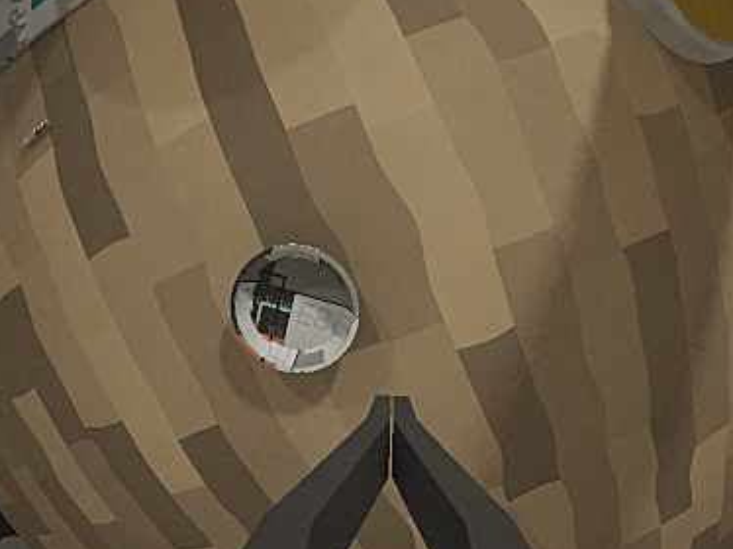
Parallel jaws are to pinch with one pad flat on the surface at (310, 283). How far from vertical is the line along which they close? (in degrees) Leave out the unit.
0
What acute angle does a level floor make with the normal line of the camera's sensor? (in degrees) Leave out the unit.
80
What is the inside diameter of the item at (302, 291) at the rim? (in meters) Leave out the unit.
0.05
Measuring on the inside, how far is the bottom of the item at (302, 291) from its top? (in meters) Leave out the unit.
0.01
